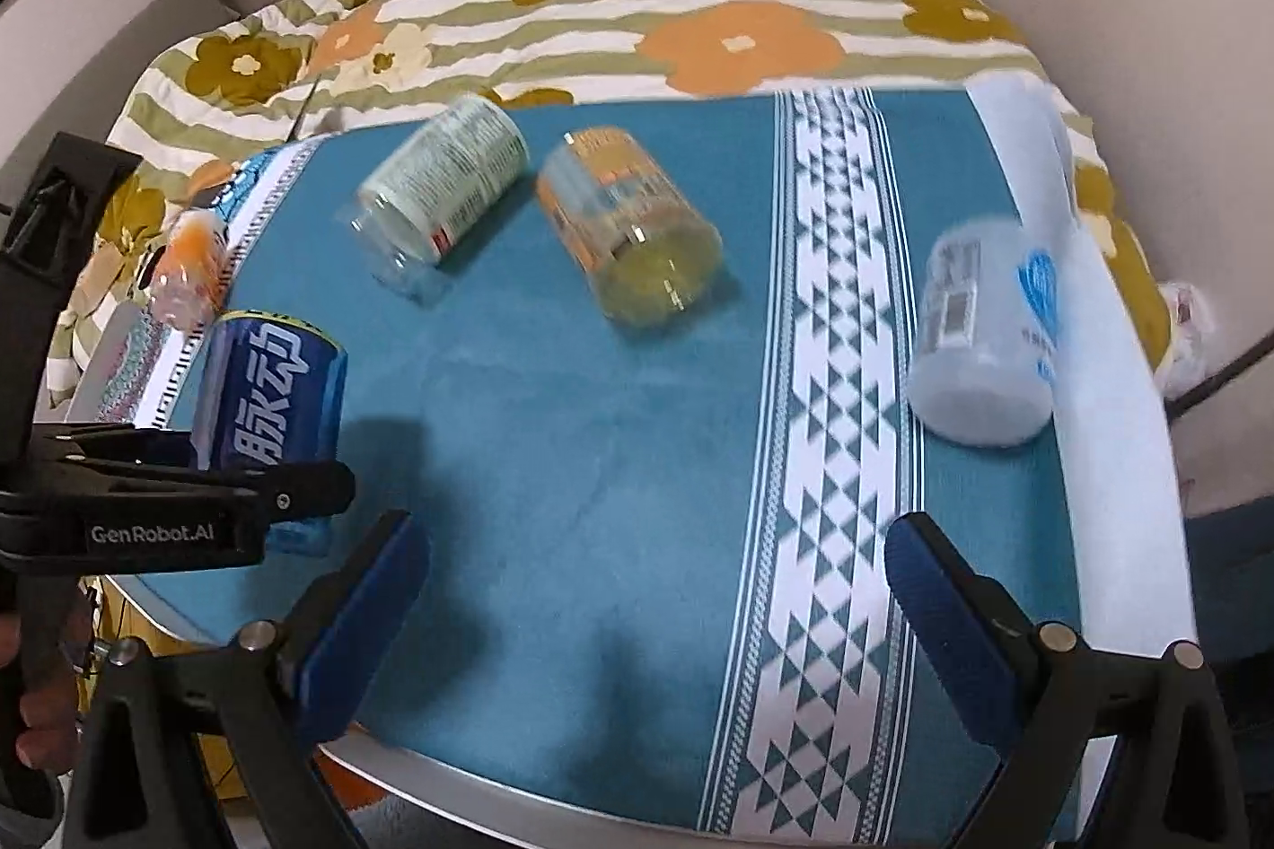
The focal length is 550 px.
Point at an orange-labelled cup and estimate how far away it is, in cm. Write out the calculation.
Position in the image: (628, 227)
Opposite edges: (575, 259), (676, 187)
Size in pixels = √((676 − 575)² + (259 − 187)²) = 124 px
Real size ≈ 5.2 cm
Distance from the camera = focal length × real size ÷ size in pixels = 550 × 5.2 ÷ 124 = 23.1 cm
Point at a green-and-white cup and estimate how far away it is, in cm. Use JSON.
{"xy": [440, 196], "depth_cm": 26.2}
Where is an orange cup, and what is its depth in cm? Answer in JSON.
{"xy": [188, 272], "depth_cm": 28.8}
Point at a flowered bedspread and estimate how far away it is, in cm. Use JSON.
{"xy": [651, 12], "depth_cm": 76.8}
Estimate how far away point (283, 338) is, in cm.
17.0
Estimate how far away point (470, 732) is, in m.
0.175
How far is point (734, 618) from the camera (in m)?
0.188
